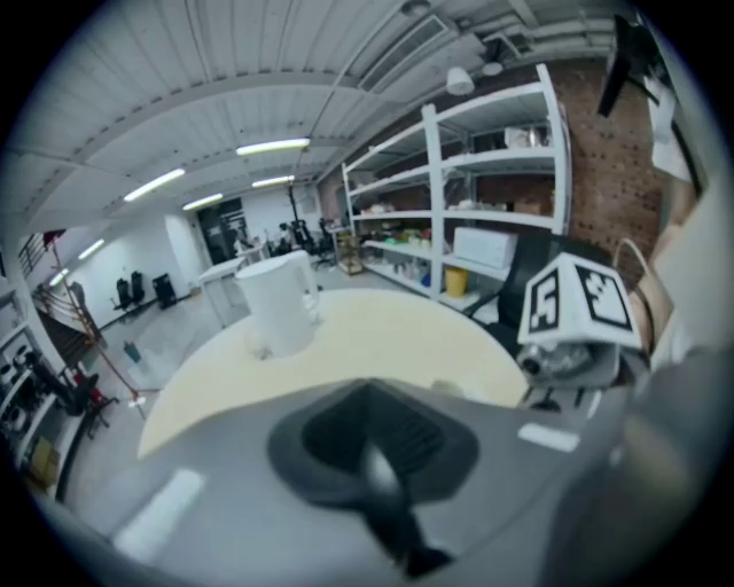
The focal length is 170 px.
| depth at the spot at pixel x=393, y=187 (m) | 2.180 |
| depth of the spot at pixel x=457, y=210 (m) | 1.182 |
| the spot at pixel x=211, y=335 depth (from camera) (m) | 1.763 |
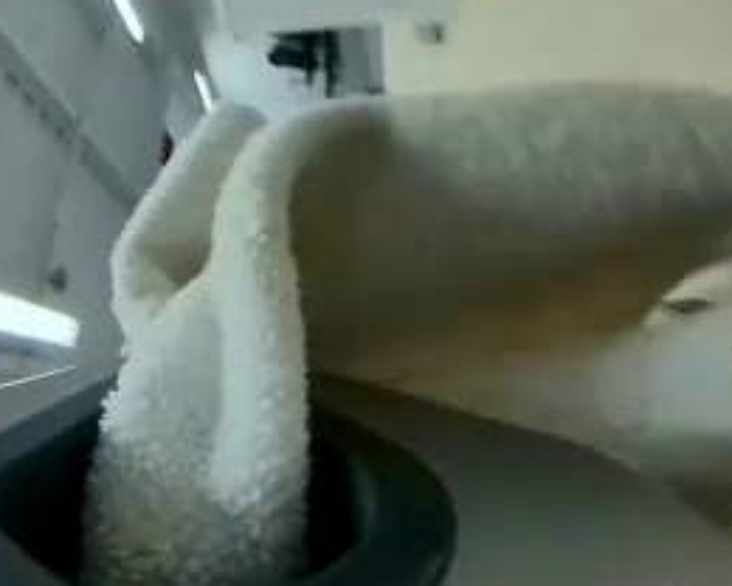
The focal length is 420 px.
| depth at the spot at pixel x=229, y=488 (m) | 0.071 |
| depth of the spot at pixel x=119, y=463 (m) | 0.070 |
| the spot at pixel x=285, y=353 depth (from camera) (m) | 0.078 |
